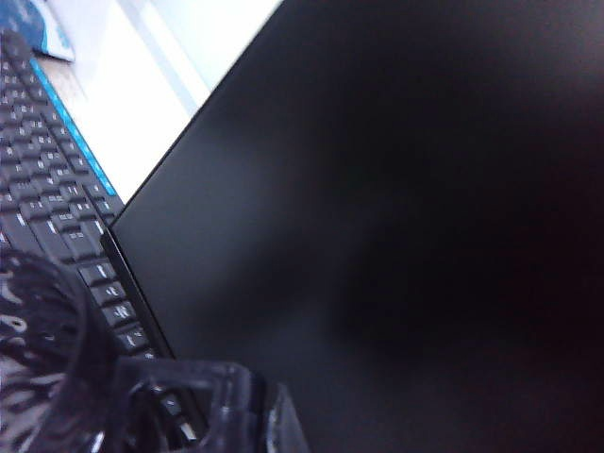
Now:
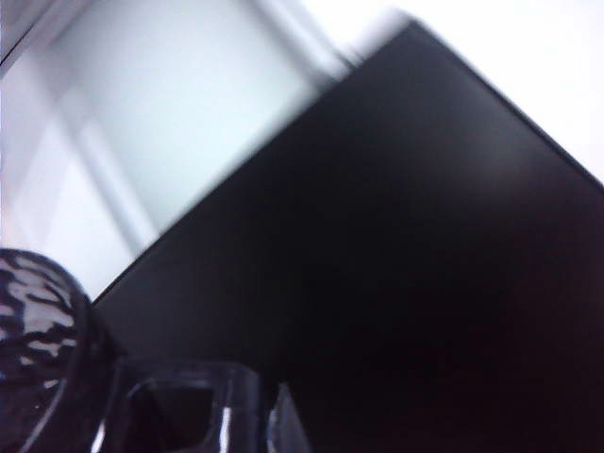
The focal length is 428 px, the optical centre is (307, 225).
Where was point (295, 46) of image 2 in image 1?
out of view
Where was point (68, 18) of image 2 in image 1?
out of view
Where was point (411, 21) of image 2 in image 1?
out of view
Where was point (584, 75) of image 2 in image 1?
out of view
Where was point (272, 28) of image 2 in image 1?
out of view
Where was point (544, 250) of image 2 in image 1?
out of view
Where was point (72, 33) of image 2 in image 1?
out of view
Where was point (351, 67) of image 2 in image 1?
out of view
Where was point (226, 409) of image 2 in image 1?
on the gripper
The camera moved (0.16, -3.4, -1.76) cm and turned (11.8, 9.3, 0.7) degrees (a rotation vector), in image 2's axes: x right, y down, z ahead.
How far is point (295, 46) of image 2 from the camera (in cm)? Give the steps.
Match in image 1: out of view, so can't triangulate
Estimated depth: about 43.6 cm
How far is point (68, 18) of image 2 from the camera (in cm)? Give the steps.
Match in image 1: out of view, so can't triangulate
Estimated depth: about 57.0 cm
